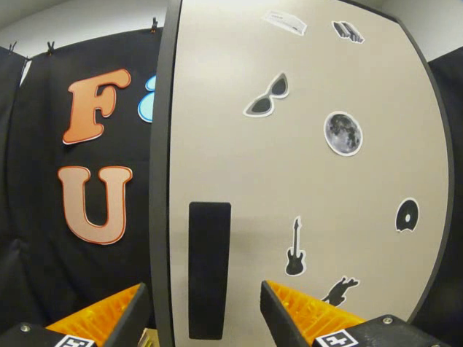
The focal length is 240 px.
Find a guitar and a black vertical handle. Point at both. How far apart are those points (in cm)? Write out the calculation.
Guitar: at (294, 255), depth ≈ 19.7 cm
Black vertical handle: at (210, 213), depth ≈ 17.0 cm
Difference in the image plane ≈ 9.2 cm
Depth difference = 19.7 - 17.0 = 2.7 cm
Distance = √(difference in the image plane² + depth difference²) = √(9.2² + 2.7²) = 9.6 cm
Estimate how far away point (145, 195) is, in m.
0.793
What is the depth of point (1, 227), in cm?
76.0
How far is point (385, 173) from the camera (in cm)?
19.0
